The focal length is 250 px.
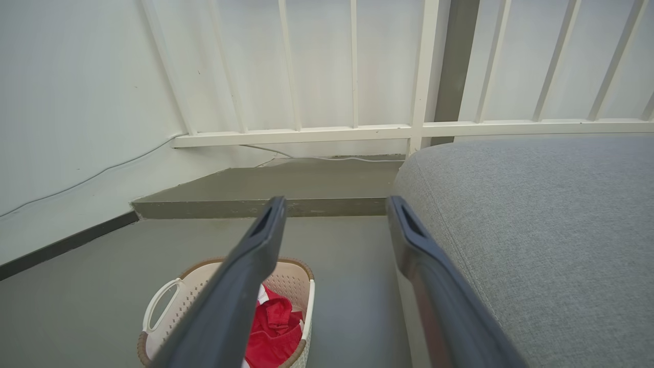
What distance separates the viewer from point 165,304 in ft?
1.981

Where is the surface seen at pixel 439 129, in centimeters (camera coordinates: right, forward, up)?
(37.0, 81.1, 17.2)

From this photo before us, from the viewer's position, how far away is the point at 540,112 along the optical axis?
763 mm

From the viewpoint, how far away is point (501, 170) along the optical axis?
0.369 m

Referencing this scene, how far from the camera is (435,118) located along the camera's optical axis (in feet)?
3.399

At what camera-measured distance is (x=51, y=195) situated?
2.368ft

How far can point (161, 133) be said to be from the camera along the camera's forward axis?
2.828 feet

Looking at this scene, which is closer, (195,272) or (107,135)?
(195,272)

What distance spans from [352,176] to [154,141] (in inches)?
27.93

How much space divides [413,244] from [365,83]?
3.196 ft

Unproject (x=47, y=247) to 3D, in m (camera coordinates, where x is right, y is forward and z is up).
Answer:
(-0.897, 0.755, -0.209)

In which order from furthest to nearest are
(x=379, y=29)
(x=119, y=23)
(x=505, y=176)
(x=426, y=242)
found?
(x=379, y=29)
(x=119, y=23)
(x=505, y=176)
(x=426, y=242)

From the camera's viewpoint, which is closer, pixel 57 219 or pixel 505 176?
pixel 505 176

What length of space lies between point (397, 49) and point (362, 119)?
11.10 inches

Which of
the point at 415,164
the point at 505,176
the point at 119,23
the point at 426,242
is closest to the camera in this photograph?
the point at 426,242

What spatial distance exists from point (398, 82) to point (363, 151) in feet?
1.009

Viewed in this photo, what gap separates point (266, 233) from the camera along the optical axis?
88mm

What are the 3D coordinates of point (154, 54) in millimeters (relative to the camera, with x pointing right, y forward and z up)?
(-542, 770, 405)

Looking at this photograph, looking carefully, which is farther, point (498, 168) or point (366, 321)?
point (366, 321)

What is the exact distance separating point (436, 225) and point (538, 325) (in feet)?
0.517

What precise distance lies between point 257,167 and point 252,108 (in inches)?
9.67

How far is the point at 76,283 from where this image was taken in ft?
2.212

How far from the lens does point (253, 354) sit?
1.422 feet
